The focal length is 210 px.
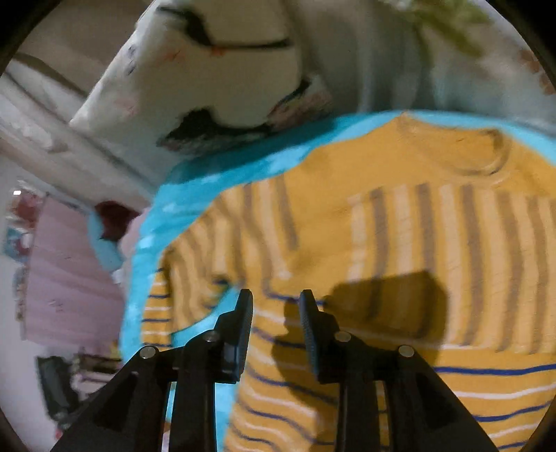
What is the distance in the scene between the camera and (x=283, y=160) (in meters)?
0.27

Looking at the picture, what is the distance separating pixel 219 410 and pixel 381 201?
27.7cm

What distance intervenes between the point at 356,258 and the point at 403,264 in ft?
0.12

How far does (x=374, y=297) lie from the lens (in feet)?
0.44

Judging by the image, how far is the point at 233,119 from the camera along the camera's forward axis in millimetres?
255

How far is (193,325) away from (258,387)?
0.13 meters

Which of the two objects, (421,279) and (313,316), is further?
(421,279)

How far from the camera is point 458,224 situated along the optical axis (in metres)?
0.11

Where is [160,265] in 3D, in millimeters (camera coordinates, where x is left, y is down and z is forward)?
(185, 41, 308)

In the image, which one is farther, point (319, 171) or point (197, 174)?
point (197, 174)

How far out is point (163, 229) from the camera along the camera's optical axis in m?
0.38

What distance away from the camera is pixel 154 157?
0.36 m

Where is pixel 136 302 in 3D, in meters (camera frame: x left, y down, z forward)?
(0.290, 0.131, 0.364)

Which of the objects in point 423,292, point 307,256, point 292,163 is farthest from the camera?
point 292,163

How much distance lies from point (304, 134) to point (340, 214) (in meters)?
0.16

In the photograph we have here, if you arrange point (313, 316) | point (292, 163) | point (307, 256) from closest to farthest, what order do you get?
point (313, 316) < point (307, 256) < point (292, 163)

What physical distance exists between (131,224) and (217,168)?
921 millimetres

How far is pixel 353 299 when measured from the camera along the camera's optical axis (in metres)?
0.14

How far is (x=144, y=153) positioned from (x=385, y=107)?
1.428ft

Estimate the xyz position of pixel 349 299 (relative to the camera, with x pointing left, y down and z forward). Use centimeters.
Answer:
(-5.5, 4.4, 14.6)

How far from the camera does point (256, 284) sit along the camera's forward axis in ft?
0.68

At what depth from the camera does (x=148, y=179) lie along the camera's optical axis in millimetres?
464

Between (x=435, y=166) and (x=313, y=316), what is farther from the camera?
(x=435, y=166)
